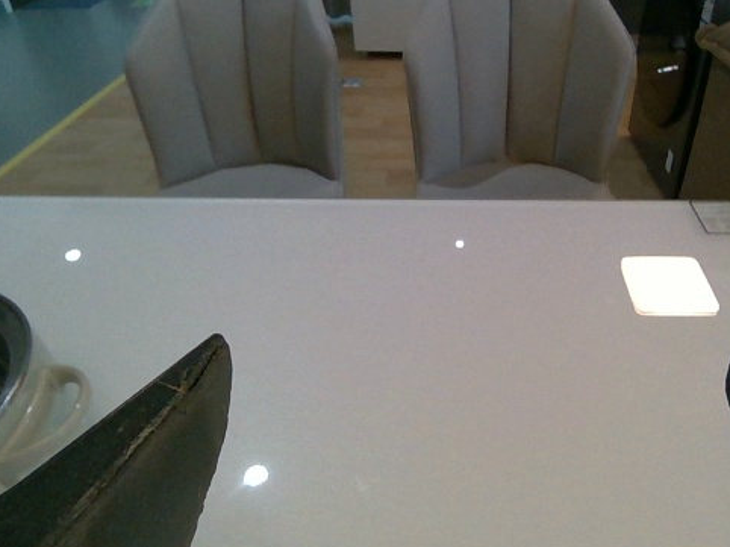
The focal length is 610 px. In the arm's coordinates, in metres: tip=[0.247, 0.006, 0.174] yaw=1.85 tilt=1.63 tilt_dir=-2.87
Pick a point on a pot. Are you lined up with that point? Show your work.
Pot: at (29, 399)
Going straight down, the gripper lands: below the picture
Gap right in the picture ≈ -0.264 m
Gap up in the picture ≈ 0.205 m
Picture right, in the arm's axes = (cos(yaw), sin(yaw)) = (cos(1.85), sin(1.85)) = (-0.276, 0.961)
Picture up, in the arm's axes = (-sin(yaw), cos(yaw)) = (-0.961, -0.276)
Move = gap right · picture right + gap up · picture up = -0.264 · (-0.276, 0.961) + 0.205 · (-0.961, -0.276) = (-0.124, -0.310) m
Goal = tip + move = (0.247, 0.006) + (-0.124, -0.310) = (0.123, -0.304) m
Length of the move = √((-0.124)² + (-0.310)²) = 0.334 m
Lined up (within 0.02 m)? 0.334 ≥ 0.02, so no
